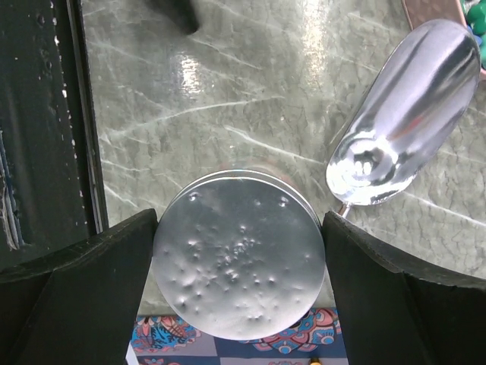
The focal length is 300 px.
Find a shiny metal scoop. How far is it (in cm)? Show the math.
Location: (415, 102)
Endpoints: (364, 95), (439, 146)
Size in pixels = sqrt((439 - 364)**2 + (146 - 95)**2) = 91 px
Actual size ~ 5.4 cm
Depth = focal length * actual size / size in pixels = 300 * 5.4 / 91 = 17.8 cm
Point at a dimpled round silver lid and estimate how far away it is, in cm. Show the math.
Location: (238, 258)
Endpoints: (153, 255), (324, 255)
Size in pixels = 324 - 153 = 171 px
Actual size ~ 8.0 cm
Depth = focal length * actual size / size in pixels = 300 * 8.0 / 171 = 14.0 cm
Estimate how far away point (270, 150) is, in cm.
23.0
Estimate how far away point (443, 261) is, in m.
0.237
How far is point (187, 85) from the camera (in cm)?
22.5
